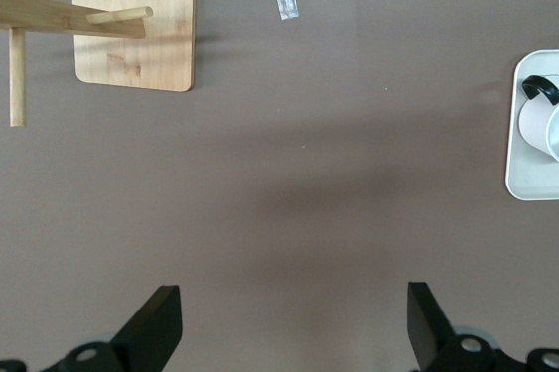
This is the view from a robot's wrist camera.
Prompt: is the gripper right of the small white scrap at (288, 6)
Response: Yep

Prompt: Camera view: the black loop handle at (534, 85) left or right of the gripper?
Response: Right

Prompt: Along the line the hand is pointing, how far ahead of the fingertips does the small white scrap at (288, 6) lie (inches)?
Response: Approx. 14.7 in

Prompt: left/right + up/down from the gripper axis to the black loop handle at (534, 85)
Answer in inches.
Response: Right 11.1 in and up 4.4 in

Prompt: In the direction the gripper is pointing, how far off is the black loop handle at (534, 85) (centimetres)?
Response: Approx. 33.2 cm

